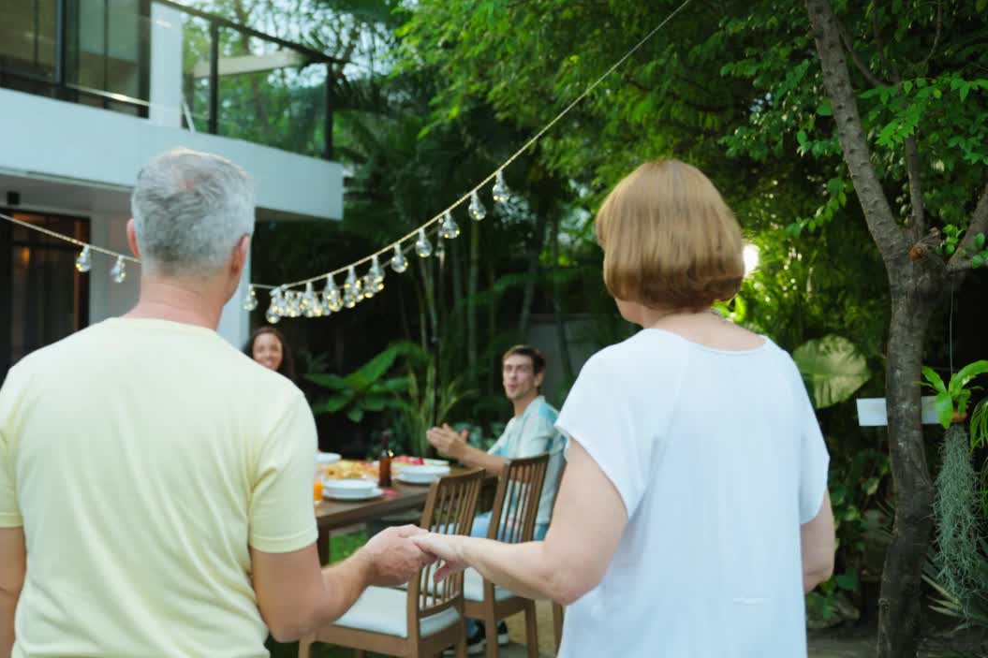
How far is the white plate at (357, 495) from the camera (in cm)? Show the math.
Edge pixels: (323, 494), (382, 496)
Actual span ≈ 26.1 cm
Apparent span = √((382 − 323)² + (496 − 494)²) = 59 px
Focal length ≈ 1040 px
Depth = focal length × actual span / apparent span = 1040 × 26.1 / 59 = 460.1 cm
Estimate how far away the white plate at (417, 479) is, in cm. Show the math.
Edge pixels: (395, 477), (439, 477)
Actual span ≈ 22.1 cm
Apparent span = 439 − 395 = 44 px
Depth = focal length × actual span / apparent span = 1040 × 22.1 / 44 = 522.4 cm
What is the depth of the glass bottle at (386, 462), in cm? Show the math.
Edge pixels: (385, 431), (385, 487)
Actual span ≈ 27.7 cm
Apparent span = 487 − 431 = 56 px
Depth = focal length × actual span / apparent span = 1040 × 27.7 / 56 = 514.4 cm
